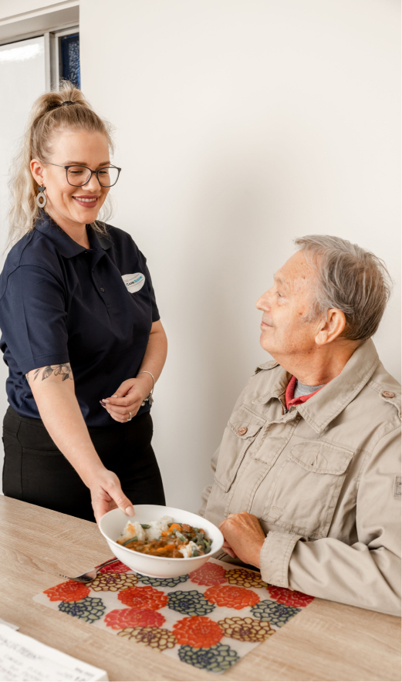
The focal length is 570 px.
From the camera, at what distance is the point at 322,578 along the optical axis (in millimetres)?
1182

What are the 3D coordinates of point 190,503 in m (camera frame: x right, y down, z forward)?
(-0.05, 0.73, 2.56)

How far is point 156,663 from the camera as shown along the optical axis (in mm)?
982

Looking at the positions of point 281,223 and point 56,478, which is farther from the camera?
point 281,223

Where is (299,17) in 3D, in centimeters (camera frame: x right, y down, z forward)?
(34, -113, 198)

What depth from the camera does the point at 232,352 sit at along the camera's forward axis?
2.36 m

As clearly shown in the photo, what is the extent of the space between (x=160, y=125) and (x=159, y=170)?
18 cm

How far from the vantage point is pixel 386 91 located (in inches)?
71.9

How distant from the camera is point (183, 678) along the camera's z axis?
95 centimetres

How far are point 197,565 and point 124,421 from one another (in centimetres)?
75

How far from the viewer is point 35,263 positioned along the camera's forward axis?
1610 mm

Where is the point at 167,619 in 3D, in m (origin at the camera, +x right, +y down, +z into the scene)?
(-0.07, 0.54, 1.11)

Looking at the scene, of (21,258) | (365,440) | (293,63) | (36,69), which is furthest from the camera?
(36,69)

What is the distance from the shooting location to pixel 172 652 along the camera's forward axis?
3.31 feet

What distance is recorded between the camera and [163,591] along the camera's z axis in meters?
1.21

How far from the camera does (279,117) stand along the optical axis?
2082 mm

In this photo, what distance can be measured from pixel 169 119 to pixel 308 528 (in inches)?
69.5

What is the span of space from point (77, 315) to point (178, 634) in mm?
967

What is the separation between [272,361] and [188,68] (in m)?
1.31

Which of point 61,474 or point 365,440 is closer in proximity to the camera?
point 365,440

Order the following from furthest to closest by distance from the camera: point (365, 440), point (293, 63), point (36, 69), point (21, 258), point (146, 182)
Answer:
point (36, 69) > point (146, 182) > point (293, 63) > point (21, 258) > point (365, 440)

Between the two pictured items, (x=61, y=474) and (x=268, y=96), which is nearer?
(x=61, y=474)

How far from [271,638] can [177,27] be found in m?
2.24
